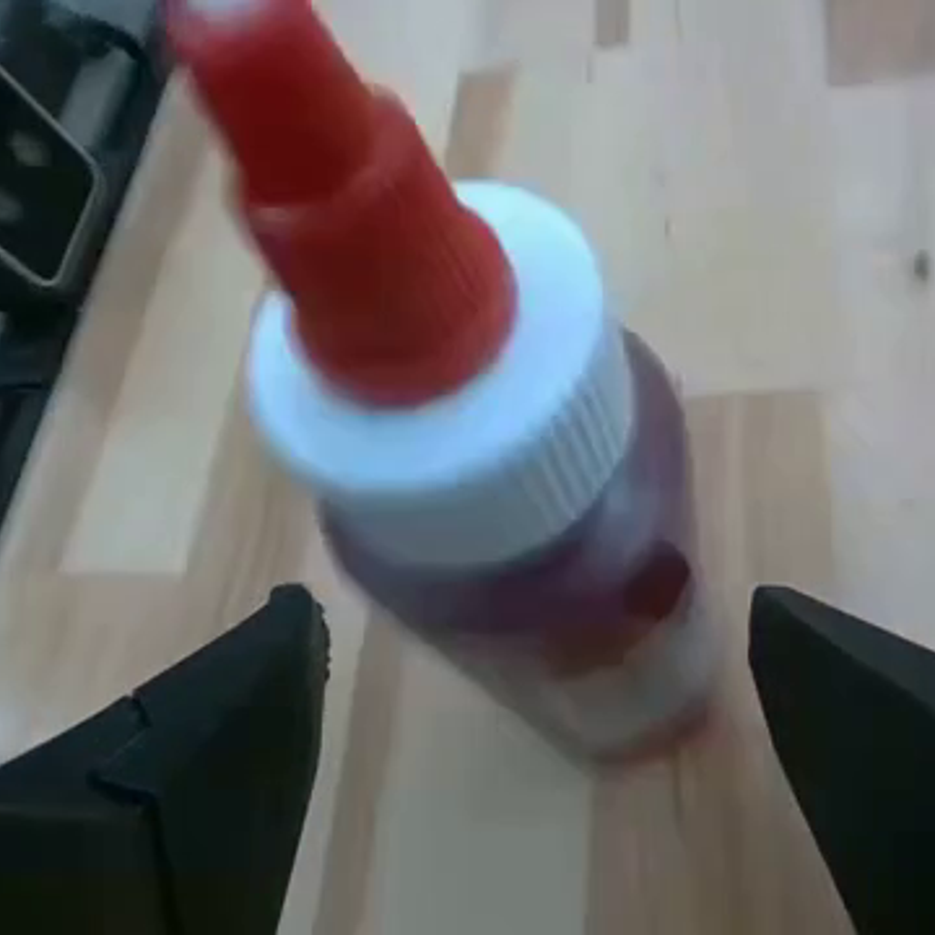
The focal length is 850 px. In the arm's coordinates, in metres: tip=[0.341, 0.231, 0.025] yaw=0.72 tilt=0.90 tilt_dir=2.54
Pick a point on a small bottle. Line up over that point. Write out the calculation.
Small bottle: pixel (466, 406)
Spot straight below the gripper: (543, 621)
Gap right in the picture ≈ 0.006 m (measured parallel to the ground, though from here the point appears left of the landing spot)
Gap up in the picture ≈ -0.002 m
Picture right, in the arm's axes = (cos(yaw), sin(yaw)) = (cos(0.72), sin(0.72)) = (0.752, 0.659)
Picture up, in the arm's axes = (-sin(yaw), cos(yaw)) = (-0.659, 0.752)
Move = gap right × picture right + gap up × picture up = 0.006 × (0.752, 0.659) + (-0.002) × (-0.659, 0.752) = (0.006, 0.002) m
Target = tip + move = (0.341, 0.231) + (0.006, 0.002) = (0.347, 0.233) m
Distance to move = √(0.006² + 0.002²) = 0.006 m
Lined up before the move (within 0.02 m)? 0.006 < 0.02, so yes
